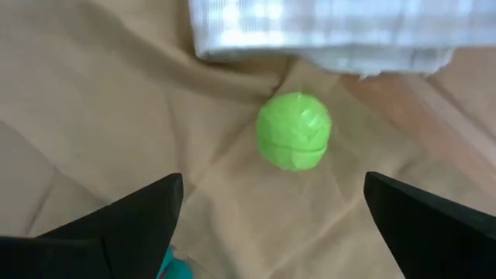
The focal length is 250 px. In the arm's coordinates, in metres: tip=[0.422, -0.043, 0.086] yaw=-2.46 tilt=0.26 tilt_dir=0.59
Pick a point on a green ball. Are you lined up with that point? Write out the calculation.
Green ball: at (293, 126)
Where the gripper would land: (290, 144)
Gap right in the image ≈ 0.002 m
Gap up in the image ≈ 0.010 m
Image right, in the arm's axes = (cos(yaw), sin(yaw)) = (cos(-2.46), sin(-2.46)) = (-0.777, -0.630)
Image up, in the arm's axes = (-sin(yaw), cos(yaw)) = (0.630, -0.777)
Move = gap right * image right + gap up * image up = 0.002 * (-0.777, -0.630) + 0.010 * (0.630, -0.777) = (0.005, -0.009) m
Goal = tip + move = (0.422, -0.043) + (0.005, -0.009) = (0.427, -0.052) m
Distance to move = sqrt(0.005^2 + (-0.009)^2) = 0.010 m
Lined up (within 0.02 m)? 0.010 < 0.02, so yes
